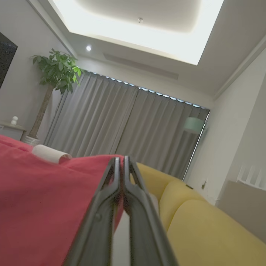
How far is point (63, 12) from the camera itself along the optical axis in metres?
2.84

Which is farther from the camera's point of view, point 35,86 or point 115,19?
point 35,86

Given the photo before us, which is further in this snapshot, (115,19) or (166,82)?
(166,82)

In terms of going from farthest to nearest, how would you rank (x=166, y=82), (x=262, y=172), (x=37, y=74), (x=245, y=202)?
(x=166, y=82), (x=37, y=74), (x=262, y=172), (x=245, y=202)

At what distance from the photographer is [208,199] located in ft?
5.53

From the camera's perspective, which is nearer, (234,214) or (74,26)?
(234,214)

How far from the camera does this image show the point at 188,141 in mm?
3480

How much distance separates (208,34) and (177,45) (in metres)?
0.54

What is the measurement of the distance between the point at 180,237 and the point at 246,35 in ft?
6.80

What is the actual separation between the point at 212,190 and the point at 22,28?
10.497 feet

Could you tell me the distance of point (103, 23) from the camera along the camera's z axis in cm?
283.1

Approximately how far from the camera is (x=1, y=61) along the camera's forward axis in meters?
2.32

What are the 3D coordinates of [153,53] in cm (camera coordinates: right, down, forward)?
(31.0, -124.3, 299.3)

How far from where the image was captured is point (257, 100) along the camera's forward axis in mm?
1570

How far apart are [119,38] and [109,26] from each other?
219 mm

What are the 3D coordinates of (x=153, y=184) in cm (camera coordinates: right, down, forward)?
(28.1, 72.5, 253.4)

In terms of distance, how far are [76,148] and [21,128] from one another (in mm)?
1234

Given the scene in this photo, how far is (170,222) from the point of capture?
1337mm

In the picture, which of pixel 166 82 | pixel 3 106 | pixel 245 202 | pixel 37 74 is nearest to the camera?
pixel 245 202

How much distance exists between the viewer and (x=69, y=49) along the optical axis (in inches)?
147.35

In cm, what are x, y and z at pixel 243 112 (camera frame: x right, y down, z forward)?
(101.3, -18.9, 175.0)

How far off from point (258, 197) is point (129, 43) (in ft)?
8.95

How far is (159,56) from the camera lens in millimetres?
2979
